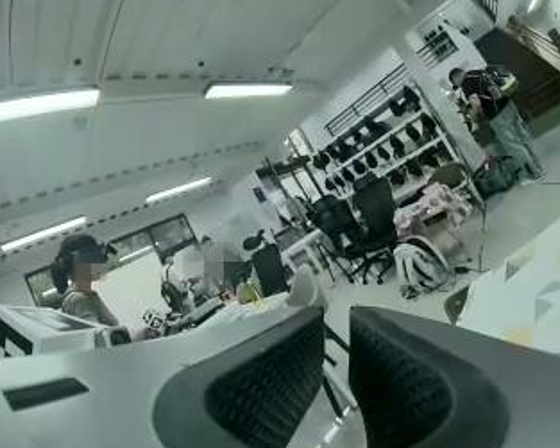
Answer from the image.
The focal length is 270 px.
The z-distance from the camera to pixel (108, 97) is 2.05 metres.
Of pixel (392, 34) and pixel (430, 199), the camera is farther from pixel (392, 34).
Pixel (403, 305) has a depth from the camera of 2.13 metres.
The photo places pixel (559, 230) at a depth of 0.51 metres.
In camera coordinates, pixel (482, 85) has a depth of 2.18 metres.
